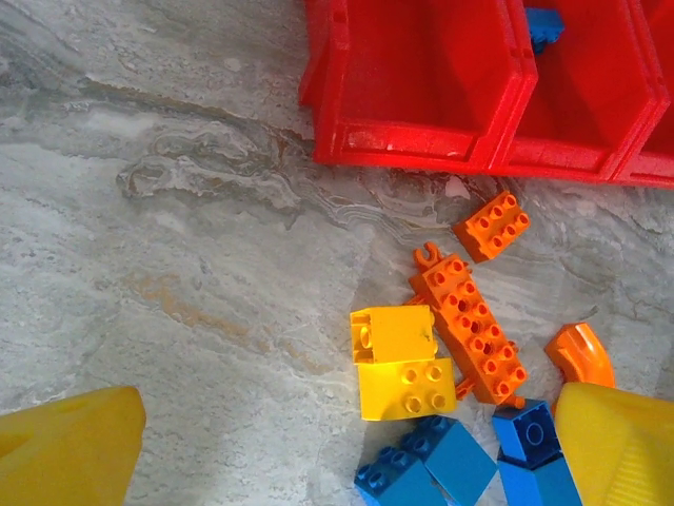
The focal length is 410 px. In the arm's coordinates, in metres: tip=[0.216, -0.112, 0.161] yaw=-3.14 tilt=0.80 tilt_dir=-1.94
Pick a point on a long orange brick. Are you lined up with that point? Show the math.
Long orange brick: pixel (471, 328)
Spot straight below the gripper: (252, 388)
Error right in the image: about 0.138 m
Error up in the image: about 0.038 m
Image right, in the arm's axes = (cos(yaw), sin(yaw)) = (cos(-3.14), sin(-3.14)) = (-1.000, -0.002)
Image up, in the arm's axes = (-sin(yaw), cos(yaw)) = (0.002, -1.000)
Move = error right * image right + error up * image up = 0.138 * (-1.000, -0.002) + 0.038 * (0.002, -1.000) = (-0.138, -0.038) m
Target = tip + move = (0.216, -0.112) + (-0.138, -0.038) = (0.078, -0.150) m
Length of the move = sqrt((-0.138)^2 + (-0.038)^2) = 0.143 m
Lined up (within 0.02 m)? 0.143 >= 0.02, so no
